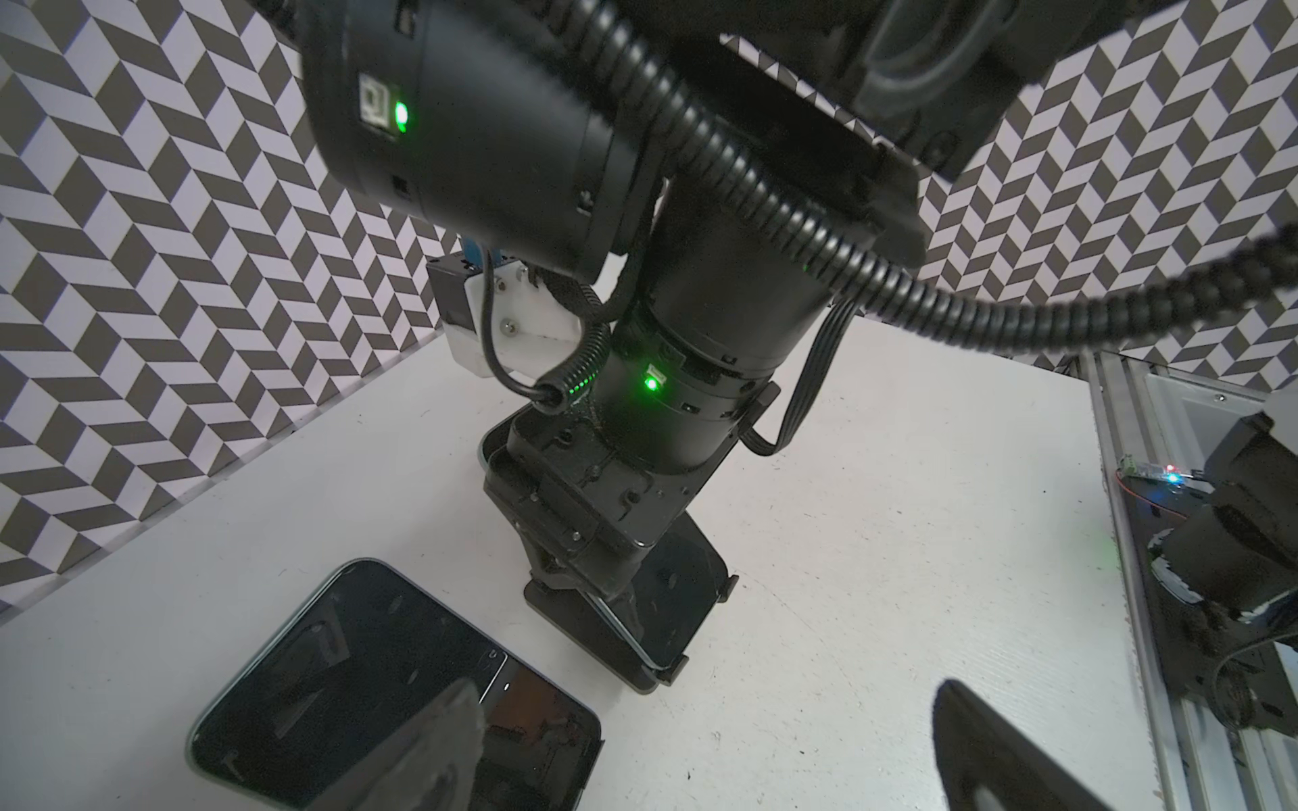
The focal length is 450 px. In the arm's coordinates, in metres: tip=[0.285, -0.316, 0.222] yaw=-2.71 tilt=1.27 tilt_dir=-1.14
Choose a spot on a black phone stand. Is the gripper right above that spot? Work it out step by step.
Black phone stand: pixel (577, 632)
Going straight down, the gripper lands: below the picture
Offset right in the picture ≈ -0.077 m
Offset up in the picture ≈ 0.105 m
Picture right, in the arm's axes = (cos(yaw), sin(yaw)) = (cos(-2.71), sin(-2.71)) = (-0.908, -0.418)
Picture up, in the arm's axes = (-sin(yaw), cos(yaw)) = (0.418, -0.908)
Move = offset right * picture right + offset up * picture up = -0.077 * (-0.908, -0.418) + 0.105 * (0.418, -0.908) = (0.114, -0.063) m
New position = tip + move = (0.285, -0.316) + (0.114, -0.063) = (0.399, -0.379) m
Distance to move = sqrt(0.114^2 + (-0.063)^2) = 0.130 m
Lined up (within 0.02 m)? 0.130 >= 0.02, so no
